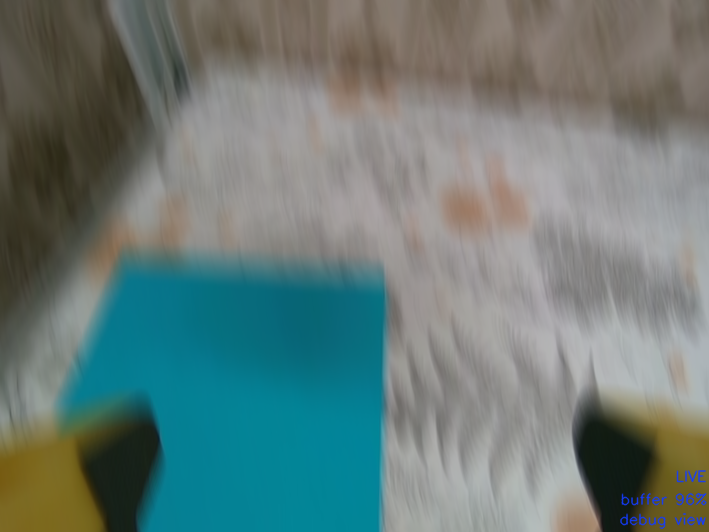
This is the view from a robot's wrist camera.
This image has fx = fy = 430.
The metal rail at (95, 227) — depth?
35.4 centimeters

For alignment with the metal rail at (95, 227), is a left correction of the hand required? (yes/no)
yes

